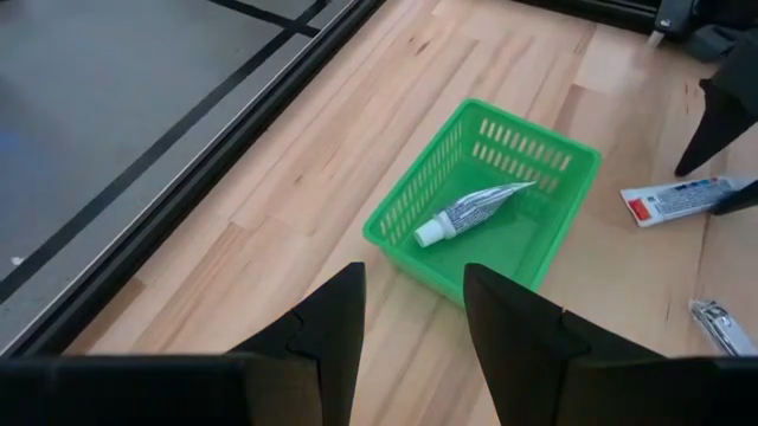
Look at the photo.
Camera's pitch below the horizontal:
59 degrees
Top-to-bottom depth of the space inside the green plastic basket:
5 cm
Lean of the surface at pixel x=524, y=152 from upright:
13 degrees
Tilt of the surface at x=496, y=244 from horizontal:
1 degree
